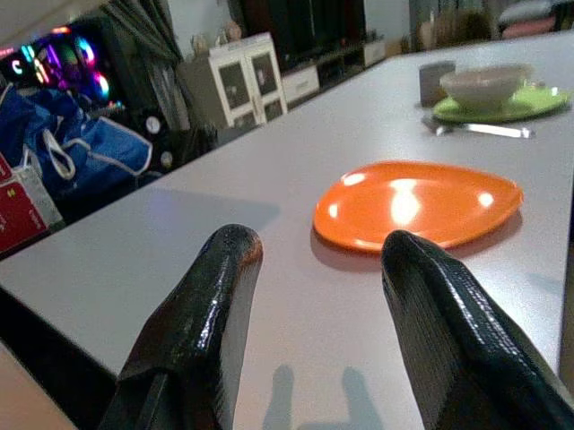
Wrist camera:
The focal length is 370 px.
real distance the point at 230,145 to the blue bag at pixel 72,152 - 13.2 inches.
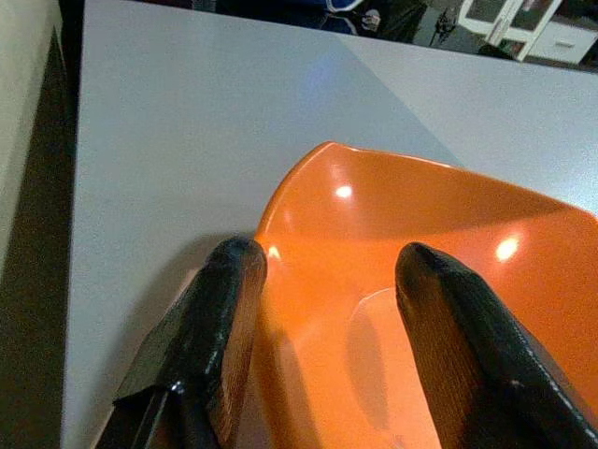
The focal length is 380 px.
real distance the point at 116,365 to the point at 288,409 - 3.1 inches.
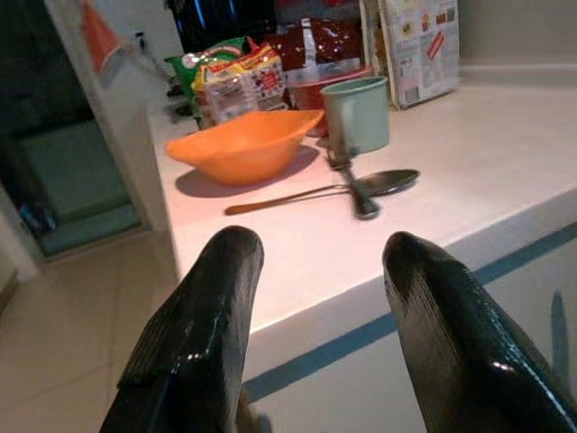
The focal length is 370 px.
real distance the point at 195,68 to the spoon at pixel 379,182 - 17.3 inches.
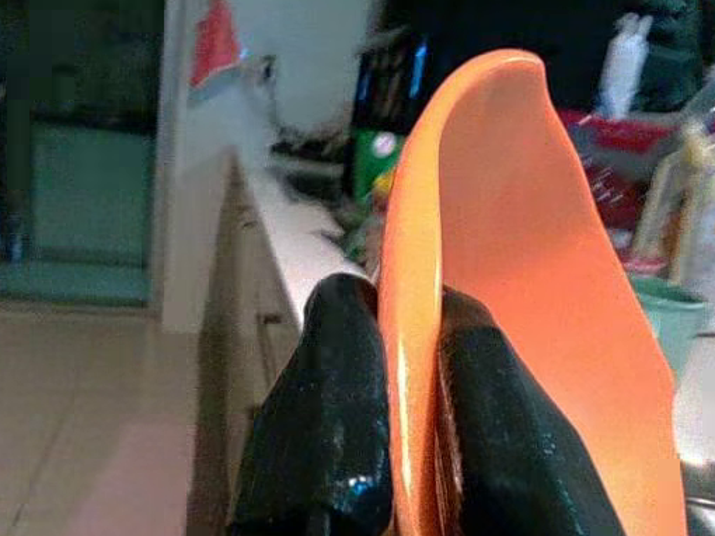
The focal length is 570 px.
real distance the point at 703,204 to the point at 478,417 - 24.1 inches.
